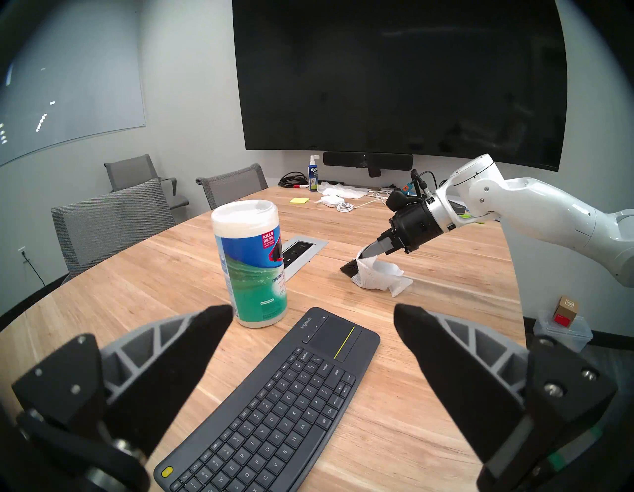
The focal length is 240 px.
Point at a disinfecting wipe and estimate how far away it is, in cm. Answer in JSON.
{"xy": [245, 226], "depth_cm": 34.6}
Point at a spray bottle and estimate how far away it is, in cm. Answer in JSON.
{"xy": [311, 166], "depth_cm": 127.1}
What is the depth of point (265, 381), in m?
0.319
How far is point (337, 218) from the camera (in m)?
0.933
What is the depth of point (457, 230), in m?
0.799
